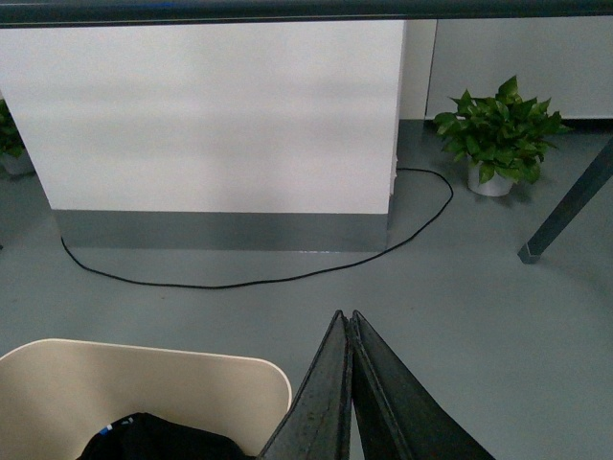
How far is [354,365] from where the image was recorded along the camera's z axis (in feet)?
0.27

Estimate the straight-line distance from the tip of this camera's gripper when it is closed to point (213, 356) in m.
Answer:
0.39

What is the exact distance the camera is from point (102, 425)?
55.0 centimetres

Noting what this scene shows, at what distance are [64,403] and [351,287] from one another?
61.3 cm

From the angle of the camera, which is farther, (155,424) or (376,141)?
(376,141)

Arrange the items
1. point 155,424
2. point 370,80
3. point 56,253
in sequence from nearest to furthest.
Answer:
point 155,424
point 370,80
point 56,253

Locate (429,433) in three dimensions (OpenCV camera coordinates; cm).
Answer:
(2.0, 3.2, 6.0)

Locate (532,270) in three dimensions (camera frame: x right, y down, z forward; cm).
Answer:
(57.3, 9.2, 96.4)

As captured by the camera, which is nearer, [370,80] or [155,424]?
[155,424]

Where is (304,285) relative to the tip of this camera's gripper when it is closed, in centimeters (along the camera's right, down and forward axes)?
(-1.5, 10.1, 84.0)

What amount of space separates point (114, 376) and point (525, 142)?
127.8 centimetres

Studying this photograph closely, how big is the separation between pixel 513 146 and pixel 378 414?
1343mm

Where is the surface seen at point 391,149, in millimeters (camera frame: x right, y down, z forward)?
(197, -200, 890)

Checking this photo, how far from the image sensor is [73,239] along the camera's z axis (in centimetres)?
106.1

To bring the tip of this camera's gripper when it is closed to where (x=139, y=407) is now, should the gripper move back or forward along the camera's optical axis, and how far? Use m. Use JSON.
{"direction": "forward", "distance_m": 0.422}

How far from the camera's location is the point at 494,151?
119.8 centimetres

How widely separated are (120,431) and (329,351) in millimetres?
533

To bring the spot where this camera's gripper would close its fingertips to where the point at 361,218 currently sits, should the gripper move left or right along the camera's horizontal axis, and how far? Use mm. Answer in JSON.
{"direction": "right", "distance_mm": 134}

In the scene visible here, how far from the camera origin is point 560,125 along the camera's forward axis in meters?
1.20

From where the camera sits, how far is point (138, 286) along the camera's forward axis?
95.2 centimetres

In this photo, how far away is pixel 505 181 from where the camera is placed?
1.26m

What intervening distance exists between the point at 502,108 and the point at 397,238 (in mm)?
569

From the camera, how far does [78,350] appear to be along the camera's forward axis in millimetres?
474

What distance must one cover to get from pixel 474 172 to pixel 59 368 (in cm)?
126.1

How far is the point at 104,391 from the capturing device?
513 mm

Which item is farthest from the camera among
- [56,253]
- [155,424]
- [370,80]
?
[56,253]

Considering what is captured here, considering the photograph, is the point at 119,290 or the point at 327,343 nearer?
the point at 327,343
